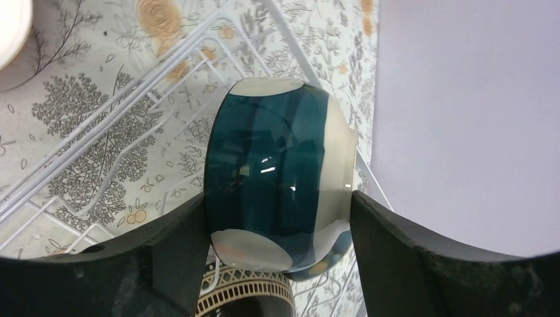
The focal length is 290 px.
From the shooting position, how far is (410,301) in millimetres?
77

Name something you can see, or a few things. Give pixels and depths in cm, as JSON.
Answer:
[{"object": "dark blue bowl", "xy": [274, 174], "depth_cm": 11.9}, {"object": "rack", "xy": [119, 125], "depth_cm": 23.7}]

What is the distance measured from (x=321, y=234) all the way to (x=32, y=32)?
239 millimetres

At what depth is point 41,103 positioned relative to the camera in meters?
0.203

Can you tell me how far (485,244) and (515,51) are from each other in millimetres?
251

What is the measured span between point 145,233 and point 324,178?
72 mm

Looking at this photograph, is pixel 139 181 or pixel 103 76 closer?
pixel 103 76

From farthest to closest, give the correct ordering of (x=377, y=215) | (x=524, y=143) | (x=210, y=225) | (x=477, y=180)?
(x=477, y=180), (x=524, y=143), (x=210, y=225), (x=377, y=215)

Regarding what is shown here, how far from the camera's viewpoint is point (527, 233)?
344 mm

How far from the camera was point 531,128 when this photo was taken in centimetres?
34.1

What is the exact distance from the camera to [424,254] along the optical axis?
0.228ft

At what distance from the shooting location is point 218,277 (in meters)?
0.203

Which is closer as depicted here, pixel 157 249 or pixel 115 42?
pixel 157 249

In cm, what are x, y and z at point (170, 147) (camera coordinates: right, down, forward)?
(-10.5, -1.3, 26.7)

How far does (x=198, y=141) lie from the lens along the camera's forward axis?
0.285 m

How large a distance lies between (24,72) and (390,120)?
46.1 centimetres

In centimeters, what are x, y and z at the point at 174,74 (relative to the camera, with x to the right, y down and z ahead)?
(-10.0, -8.1, 26.6)

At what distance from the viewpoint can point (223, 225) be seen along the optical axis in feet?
0.414
